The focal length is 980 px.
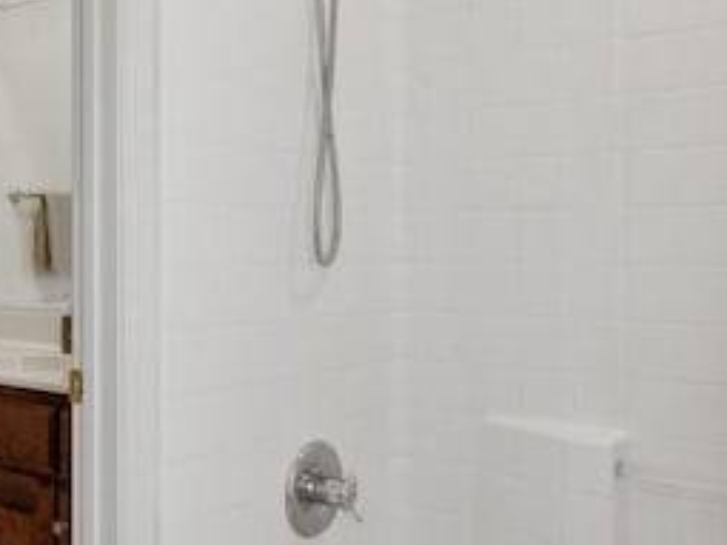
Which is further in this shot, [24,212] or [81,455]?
[24,212]

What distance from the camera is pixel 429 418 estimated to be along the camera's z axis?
217cm

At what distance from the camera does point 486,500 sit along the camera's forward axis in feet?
6.83

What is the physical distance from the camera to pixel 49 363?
266 centimetres

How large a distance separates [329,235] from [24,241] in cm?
158

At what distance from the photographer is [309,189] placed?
191 cm

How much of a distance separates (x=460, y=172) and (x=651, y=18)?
18.7 inches

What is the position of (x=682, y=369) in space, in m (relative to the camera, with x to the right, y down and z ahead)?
(0.57, 0.17, 1.89)

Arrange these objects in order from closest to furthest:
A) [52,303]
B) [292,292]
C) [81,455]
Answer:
[81,455], [292,292], [52,303]

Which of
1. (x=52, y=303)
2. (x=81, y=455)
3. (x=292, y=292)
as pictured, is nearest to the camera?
(x=81, y=455)

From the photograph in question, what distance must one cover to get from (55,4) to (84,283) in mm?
1855

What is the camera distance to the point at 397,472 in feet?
7.19

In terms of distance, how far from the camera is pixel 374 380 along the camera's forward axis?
6.99 feet

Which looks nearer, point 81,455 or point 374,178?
point 81,455

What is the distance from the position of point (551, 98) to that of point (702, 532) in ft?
2.81

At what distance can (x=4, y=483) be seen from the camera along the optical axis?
91.0 inches

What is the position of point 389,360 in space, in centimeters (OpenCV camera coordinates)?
(5, 19, 218)

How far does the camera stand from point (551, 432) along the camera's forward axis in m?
2.00

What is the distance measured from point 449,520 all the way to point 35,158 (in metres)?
1.84

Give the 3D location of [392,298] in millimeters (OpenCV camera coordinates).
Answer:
(55, 55, 2184)

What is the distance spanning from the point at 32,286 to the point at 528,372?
1.78 m

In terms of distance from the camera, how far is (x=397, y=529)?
2.20 meters

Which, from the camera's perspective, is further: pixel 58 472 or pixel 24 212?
pixel 24 212
